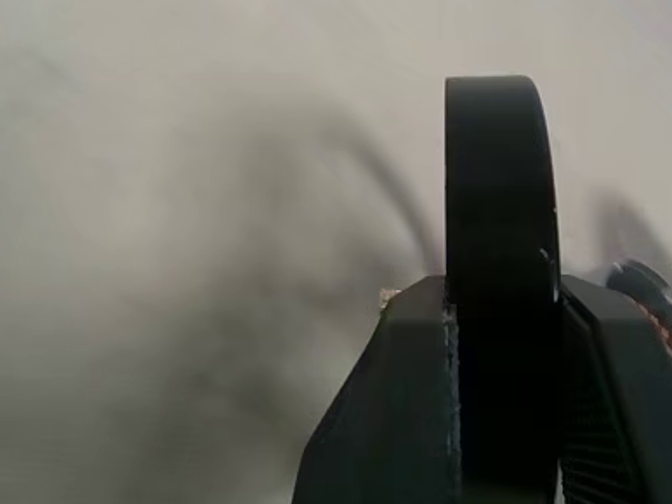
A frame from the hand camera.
The Euclidean distance from the surface at [396, 254] to the surface at [205, 218] measures 6 cm.
In this image, the depth of the surface at [396, 254] is roughly 18 cm.
Measured point to point, the surface at [210, 169] and the surface at [268, 454] are 6 cm apart.
From where the picture was taken, the surface at [268, 454] is about 13 cm away.
From the camera's viewpoint, the closer of the surface at [252, 54] and the surface at [132, 120] is the surface at [132, 120].
In terms of distance to the camera, between the surface at [172, 492] and the surface at [210, 169] the larger belongs to the surface at [210, 169].
The depth at the surface at [205, 218] is 15 cm.
The estimated distance from the surface at [252, 54] to the surface at [172, 492] is 11 cm.
